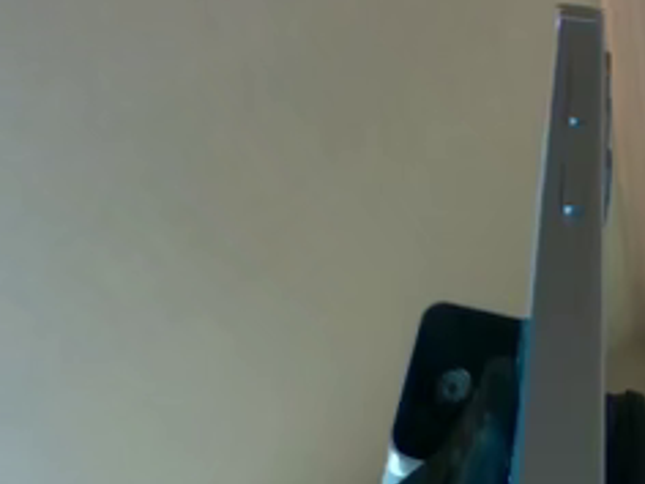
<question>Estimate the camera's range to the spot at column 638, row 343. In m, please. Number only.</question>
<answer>0.939</answer>
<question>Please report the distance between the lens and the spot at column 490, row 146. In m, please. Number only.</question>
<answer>0.658</answer>
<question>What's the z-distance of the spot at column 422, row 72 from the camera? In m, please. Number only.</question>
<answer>0.583</answer>
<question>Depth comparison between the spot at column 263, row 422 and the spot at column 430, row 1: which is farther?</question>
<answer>spot at column 263, row 422</answer>
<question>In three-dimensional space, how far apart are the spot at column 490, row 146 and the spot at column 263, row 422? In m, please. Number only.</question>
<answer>0.295</answer>
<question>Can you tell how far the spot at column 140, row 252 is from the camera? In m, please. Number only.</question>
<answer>0.581</answer>
